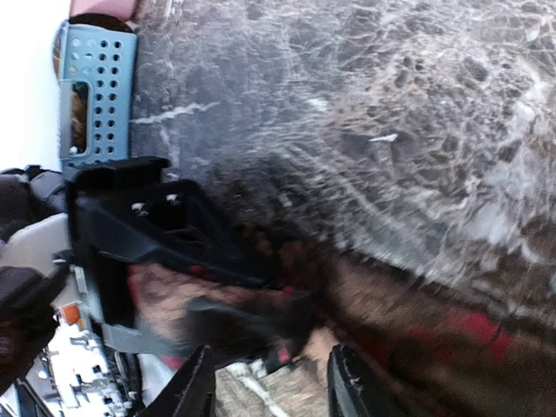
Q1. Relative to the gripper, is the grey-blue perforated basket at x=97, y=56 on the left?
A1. yes

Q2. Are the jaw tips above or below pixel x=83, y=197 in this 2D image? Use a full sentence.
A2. In the 2D image, the jaw tips are below pixel x=83, y=197.

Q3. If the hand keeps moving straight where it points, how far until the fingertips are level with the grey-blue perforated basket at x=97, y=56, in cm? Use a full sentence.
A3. To be level with the grey-blue perforated basket at x=97, y=56, the gripper must still advance 23.0 centimeters.

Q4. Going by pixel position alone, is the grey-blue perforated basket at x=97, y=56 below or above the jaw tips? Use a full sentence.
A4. The grey-blue perforated basket at x=97, y=56 appears above the jaw tips in the image.

